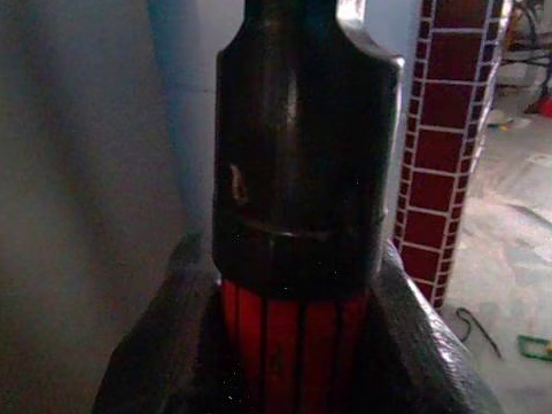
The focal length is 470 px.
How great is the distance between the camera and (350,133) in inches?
2.25

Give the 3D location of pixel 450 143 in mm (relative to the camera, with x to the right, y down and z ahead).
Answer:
(182, -66, 505)

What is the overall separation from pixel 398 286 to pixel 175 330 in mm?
33

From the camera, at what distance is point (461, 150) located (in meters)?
0.502

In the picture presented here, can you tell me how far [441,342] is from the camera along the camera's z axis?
0.062 metres

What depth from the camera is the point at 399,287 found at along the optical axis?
2.74 inches

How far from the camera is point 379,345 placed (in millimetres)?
64

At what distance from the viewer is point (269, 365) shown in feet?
0.211

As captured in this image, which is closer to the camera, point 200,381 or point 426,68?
point 200,381

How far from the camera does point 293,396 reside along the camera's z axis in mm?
66

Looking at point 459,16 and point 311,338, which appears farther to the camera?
point 459,16

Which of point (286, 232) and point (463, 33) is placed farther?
point (463, 33)

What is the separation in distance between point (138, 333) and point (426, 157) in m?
0.500

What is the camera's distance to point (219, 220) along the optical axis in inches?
2.50

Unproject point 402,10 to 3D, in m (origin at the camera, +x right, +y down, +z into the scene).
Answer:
(0.123, -0.193, 0.475)

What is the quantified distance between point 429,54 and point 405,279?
0.453 metres

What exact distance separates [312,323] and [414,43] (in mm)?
473

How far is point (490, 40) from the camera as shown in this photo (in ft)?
1.458

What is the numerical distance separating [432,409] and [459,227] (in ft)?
1.747

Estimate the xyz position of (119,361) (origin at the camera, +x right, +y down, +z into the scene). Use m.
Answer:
(-0.020, 0.020, 0.059)

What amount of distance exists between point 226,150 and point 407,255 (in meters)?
0.558
